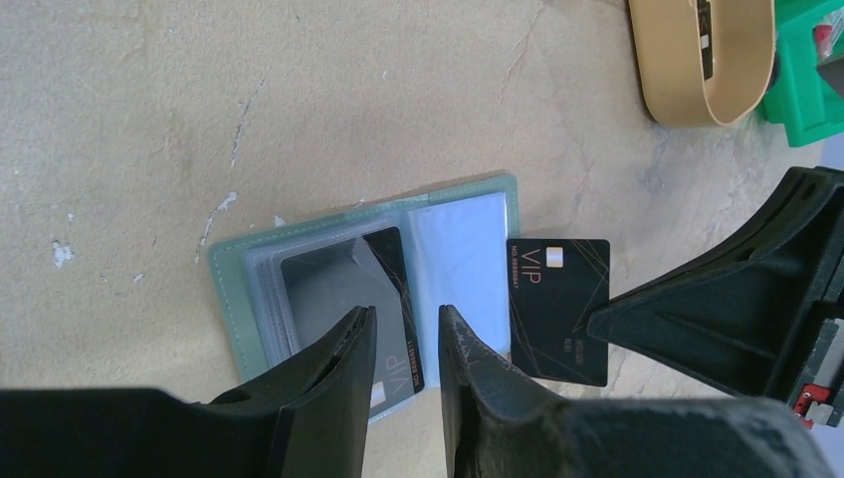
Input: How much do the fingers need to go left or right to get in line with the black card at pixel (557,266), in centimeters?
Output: 7.7 cm right
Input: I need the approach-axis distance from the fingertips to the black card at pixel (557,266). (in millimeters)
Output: 63 mm
